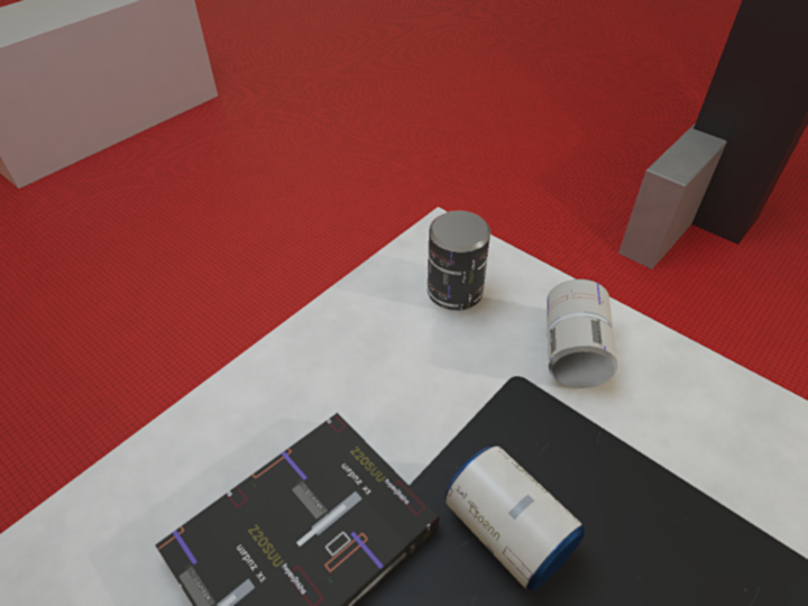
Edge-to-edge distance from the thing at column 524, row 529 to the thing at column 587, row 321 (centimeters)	12.6
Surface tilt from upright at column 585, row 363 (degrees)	0
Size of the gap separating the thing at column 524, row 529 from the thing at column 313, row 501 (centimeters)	1.3
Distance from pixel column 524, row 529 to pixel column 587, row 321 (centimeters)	25.2
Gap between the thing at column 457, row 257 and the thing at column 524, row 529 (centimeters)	22.2
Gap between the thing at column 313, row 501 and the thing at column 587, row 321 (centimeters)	20.8
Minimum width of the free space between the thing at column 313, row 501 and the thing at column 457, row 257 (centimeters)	20.8
